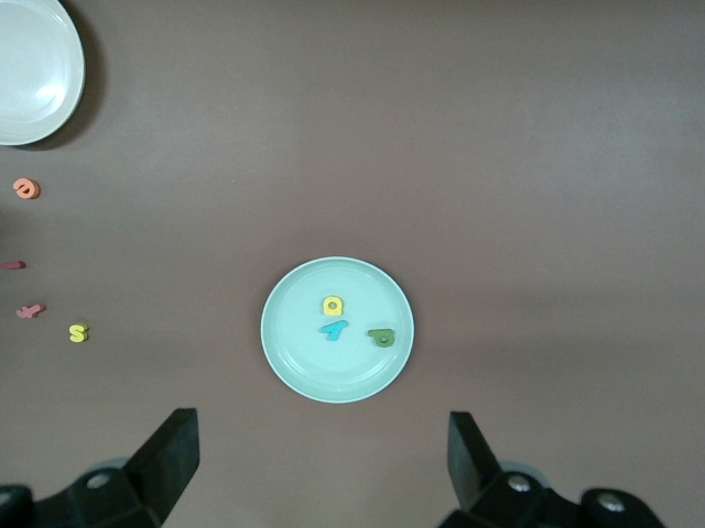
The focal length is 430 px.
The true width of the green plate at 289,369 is 20.1 centimetres.
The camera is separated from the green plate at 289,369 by 57.6 centimetres.
